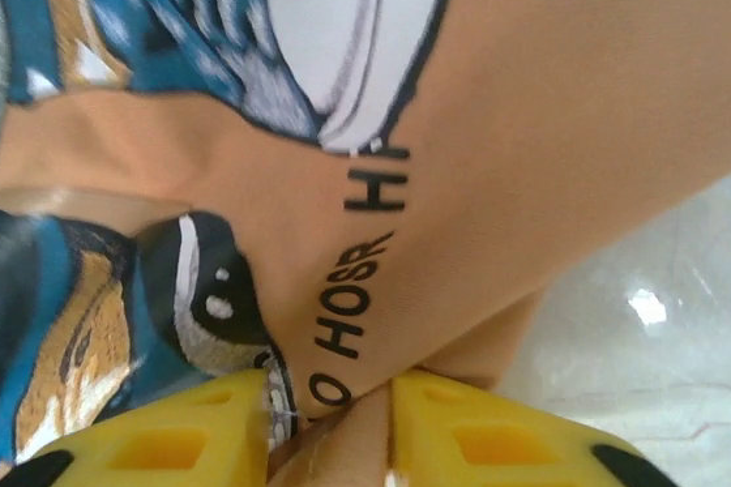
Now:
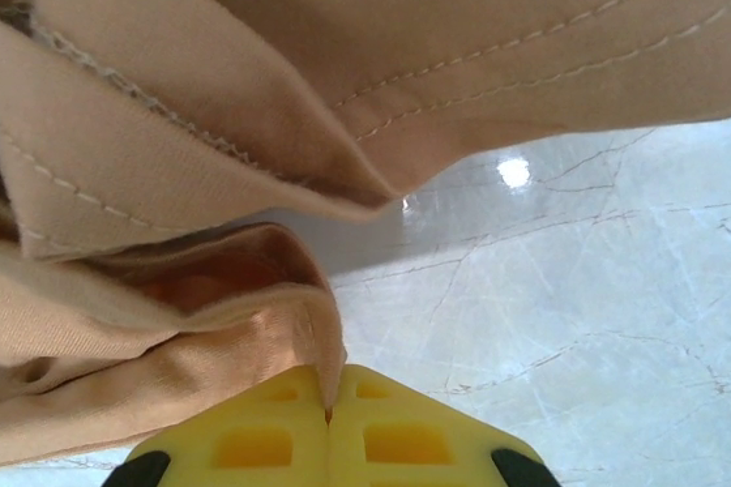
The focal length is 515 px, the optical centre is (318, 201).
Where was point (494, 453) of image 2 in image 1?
on the gripper
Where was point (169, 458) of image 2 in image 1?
on the gripper
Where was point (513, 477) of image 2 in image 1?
on the gripper
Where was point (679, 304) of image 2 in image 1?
out of view
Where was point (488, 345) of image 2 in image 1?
out of view
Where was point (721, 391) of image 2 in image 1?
out of view
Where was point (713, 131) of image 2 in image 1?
out of view
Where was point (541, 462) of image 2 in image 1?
on the gripper
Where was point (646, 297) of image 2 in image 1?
out of view
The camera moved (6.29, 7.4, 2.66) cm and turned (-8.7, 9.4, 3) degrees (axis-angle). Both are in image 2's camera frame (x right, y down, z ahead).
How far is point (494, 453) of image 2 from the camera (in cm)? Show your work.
Match in image 1: it moves with the camera, so can't triangulate
Depth by eye: about 6.1 cm
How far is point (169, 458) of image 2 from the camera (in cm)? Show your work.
Match in image 1: it moves with the camera, so can't triangulate
Depth by eye: about 6.2 cm
